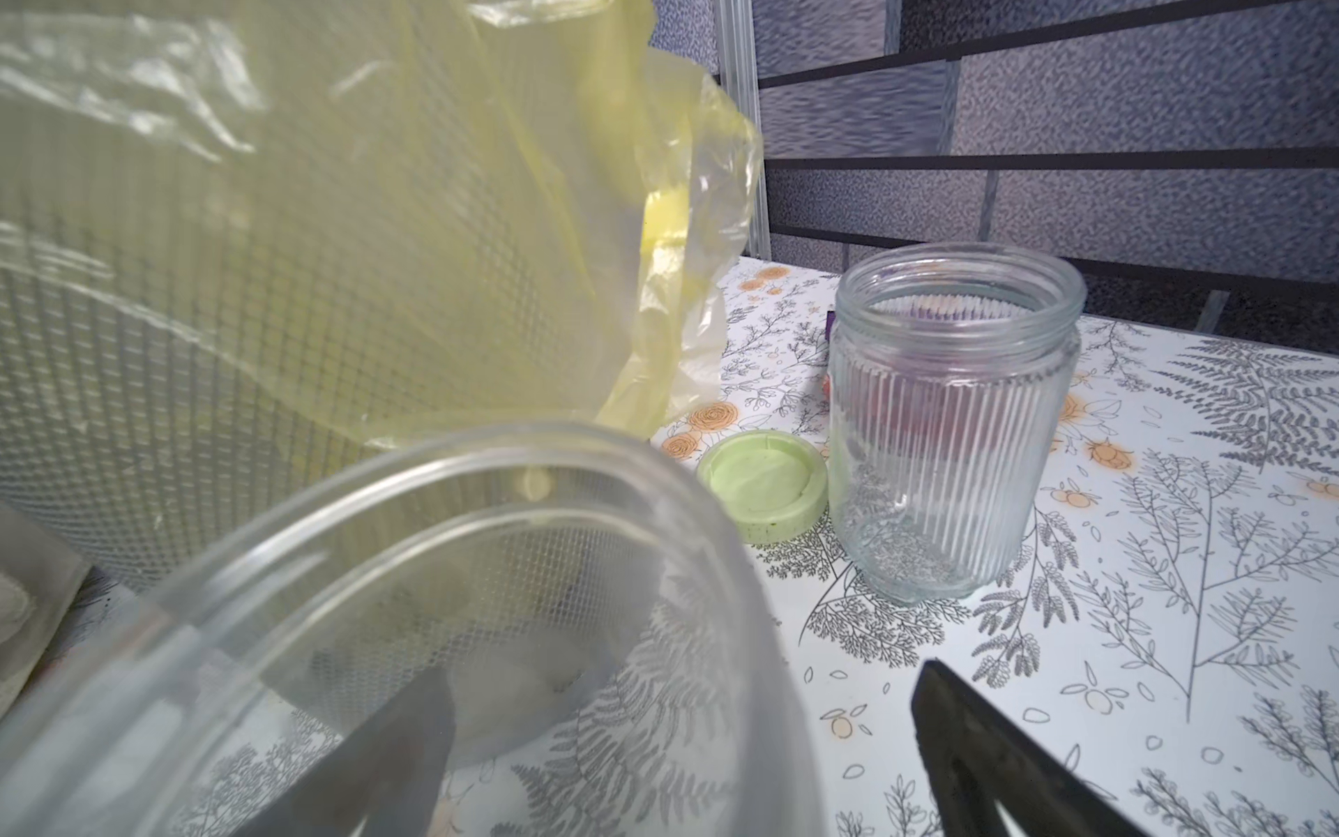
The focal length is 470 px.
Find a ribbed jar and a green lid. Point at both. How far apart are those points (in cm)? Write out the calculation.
Ribbed jar: at (949, 434), depth ≈ 15.9 cm
Green lid: at (764, 492), depth ≈ 28.0 cm
Gap across the image ≈ 5.4 cm
Depth gap = 28.0 − 15.9 = 12.1 cm
Distance = √(gap across the image² + depth gap²) = √(5.4² + 12.1²) = 13.3 cm
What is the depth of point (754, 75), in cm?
62.1
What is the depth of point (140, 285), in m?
0.072
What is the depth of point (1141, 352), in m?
0.338
